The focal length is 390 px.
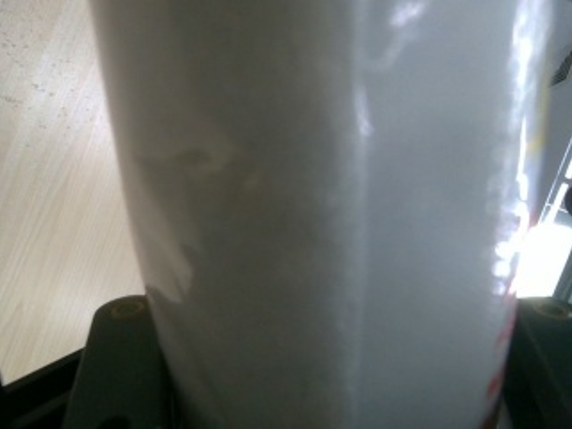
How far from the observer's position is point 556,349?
2.55 inches

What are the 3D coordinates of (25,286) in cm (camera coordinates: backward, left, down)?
(-29.4, 20.1, 5.6)

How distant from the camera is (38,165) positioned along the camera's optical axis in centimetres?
25.1

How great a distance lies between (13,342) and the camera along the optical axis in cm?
30.7

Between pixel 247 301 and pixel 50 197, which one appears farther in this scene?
pixel 50 197

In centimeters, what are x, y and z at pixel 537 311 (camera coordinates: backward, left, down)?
(-7.3, -4.7, 1.8)

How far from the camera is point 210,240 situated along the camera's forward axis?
0.185 ft

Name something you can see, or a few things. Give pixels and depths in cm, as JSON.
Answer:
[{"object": "bag", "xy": [320, 206], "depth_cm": 5.2}]

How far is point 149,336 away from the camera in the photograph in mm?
70

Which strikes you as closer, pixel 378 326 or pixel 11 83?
pixel 378 326

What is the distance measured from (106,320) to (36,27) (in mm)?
203

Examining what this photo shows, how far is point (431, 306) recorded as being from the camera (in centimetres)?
5.8

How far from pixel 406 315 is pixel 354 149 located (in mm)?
26

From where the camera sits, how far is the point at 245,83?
51mm

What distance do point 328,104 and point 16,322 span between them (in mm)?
349

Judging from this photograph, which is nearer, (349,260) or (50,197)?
(349,260)

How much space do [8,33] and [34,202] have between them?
0.118 meters

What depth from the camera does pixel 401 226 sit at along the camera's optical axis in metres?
0.055
